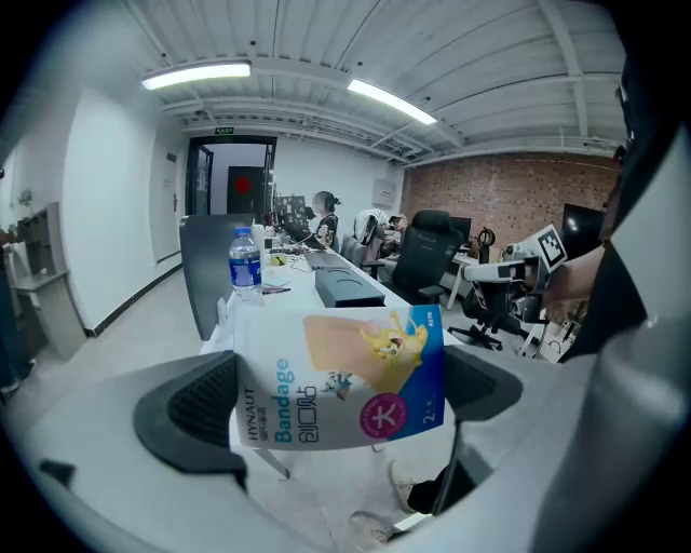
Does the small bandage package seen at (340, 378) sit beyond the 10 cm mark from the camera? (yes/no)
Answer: no
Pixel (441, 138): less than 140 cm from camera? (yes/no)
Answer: no
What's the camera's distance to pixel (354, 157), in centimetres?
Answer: Pixel (354, 157) sits about 324.5 cm away.
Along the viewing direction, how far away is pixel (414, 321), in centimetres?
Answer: About 8.3 cm.
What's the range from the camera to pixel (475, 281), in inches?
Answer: Depth: 8.9 in.
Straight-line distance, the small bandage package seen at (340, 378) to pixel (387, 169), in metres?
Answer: Estimated: 4.648 m.
